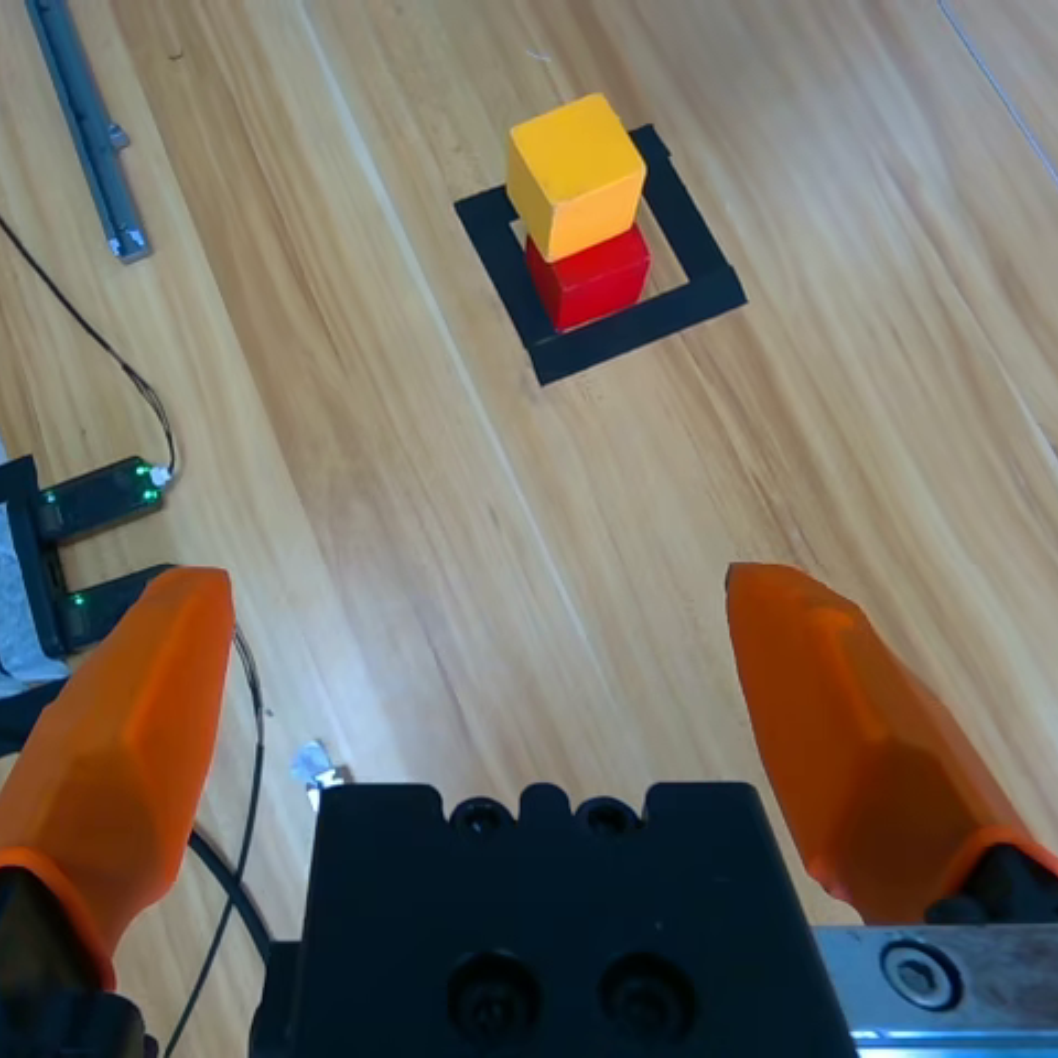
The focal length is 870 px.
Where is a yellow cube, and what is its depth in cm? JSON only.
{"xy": [571, 159], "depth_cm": 32.1}
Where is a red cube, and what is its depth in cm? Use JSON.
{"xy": [596, 281], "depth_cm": 35.6}
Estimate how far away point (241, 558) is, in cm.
38.2
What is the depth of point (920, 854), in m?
0.097
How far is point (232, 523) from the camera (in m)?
0.386
